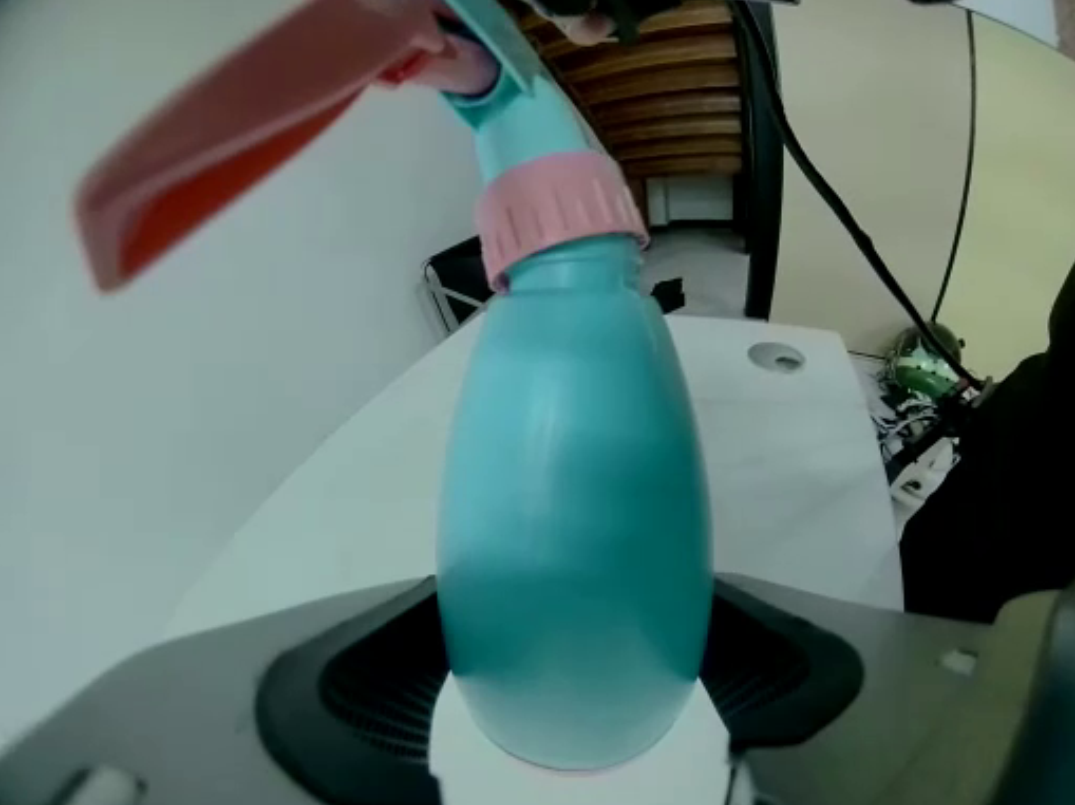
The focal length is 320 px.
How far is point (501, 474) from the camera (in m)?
0.056
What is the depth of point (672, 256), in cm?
296.5
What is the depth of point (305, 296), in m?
0.794
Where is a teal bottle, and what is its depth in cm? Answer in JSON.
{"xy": [575, 552], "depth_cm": 5.4}
